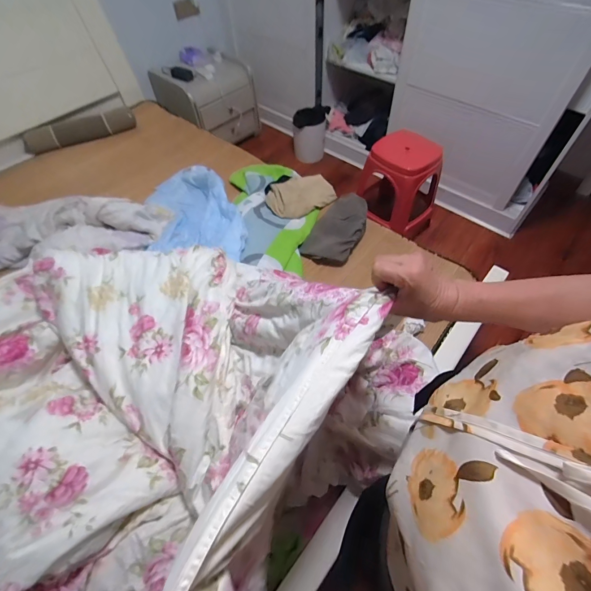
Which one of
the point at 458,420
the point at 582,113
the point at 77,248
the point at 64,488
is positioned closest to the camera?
the point at 458,420

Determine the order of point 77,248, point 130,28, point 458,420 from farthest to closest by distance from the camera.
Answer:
1. point 130,28
2. point 77,248
3. point 458,420

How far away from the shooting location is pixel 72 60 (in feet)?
5.053

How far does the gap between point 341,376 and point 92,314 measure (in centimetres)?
69.2

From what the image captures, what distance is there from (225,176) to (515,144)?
4.257ft

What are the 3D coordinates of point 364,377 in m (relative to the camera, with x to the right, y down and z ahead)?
(0.181, 0.213, 0.871)

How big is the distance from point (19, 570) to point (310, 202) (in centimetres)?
118.5

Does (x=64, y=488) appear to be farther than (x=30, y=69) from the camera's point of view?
No

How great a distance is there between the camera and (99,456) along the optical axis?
0.650 metres

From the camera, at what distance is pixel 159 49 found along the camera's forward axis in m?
2.004

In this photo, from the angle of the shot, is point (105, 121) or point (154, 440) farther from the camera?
point (105, 121)

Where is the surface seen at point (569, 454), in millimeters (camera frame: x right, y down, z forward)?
(184, 107, 224)

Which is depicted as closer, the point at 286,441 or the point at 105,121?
the point at 286,441

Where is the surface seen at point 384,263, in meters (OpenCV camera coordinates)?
(0.108, -0.039, 0.400)

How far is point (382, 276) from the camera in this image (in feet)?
1.298

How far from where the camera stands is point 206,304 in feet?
2.541

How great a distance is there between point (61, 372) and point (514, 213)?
6.502 feet

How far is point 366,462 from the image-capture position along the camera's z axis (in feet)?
2.179

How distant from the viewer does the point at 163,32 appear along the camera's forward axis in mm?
1925

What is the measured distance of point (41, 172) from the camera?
151.6 cm

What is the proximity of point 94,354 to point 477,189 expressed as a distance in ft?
5.837

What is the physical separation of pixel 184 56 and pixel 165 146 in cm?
77.7

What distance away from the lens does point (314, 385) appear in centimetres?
34.3
